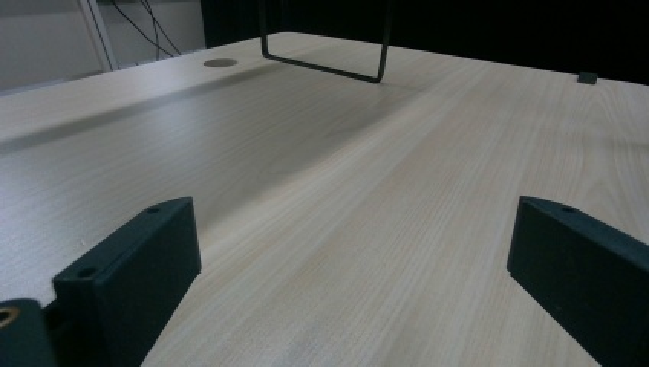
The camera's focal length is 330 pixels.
* **the wooden table @ (345, 153) range from camera:** 30.6 centimeters
